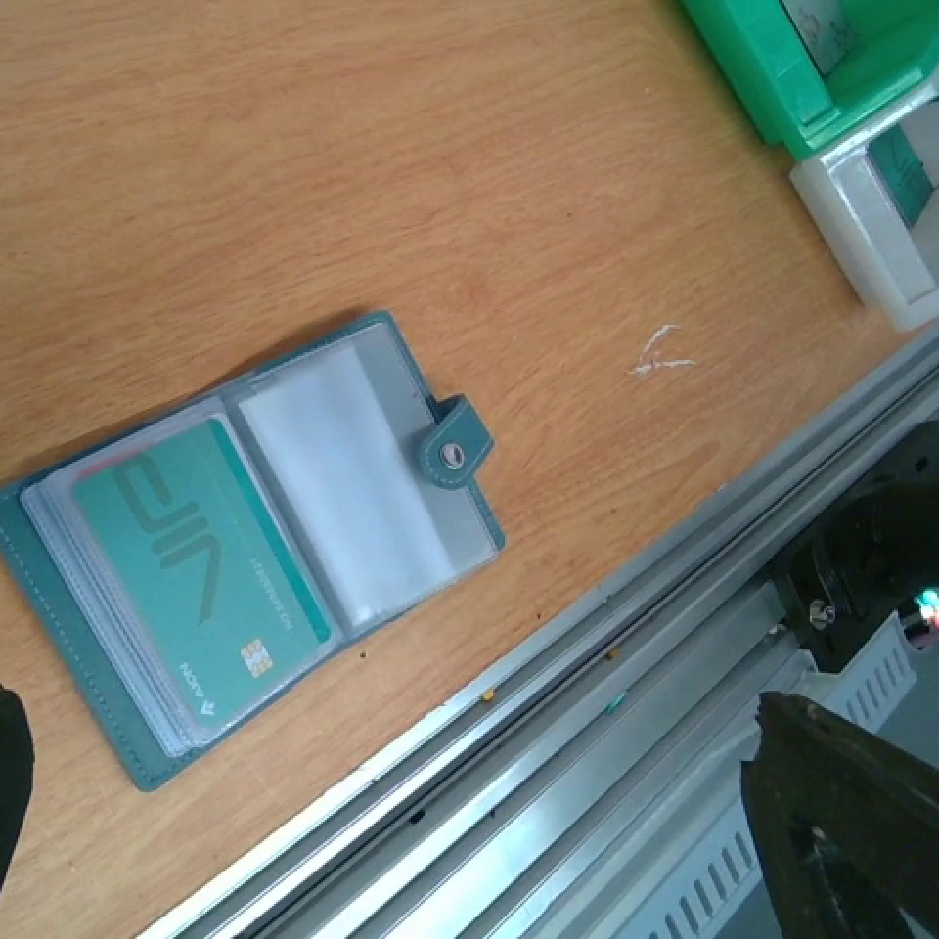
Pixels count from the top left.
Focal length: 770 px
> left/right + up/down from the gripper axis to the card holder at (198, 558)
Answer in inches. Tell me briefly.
Go 2.4 inches to the left and 2.4 inches down.
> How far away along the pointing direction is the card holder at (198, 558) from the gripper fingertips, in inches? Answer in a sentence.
Counting only the direction the gripper points, the card holder at (198, 558) is ahead of the jaw tips by 5.2 inches.
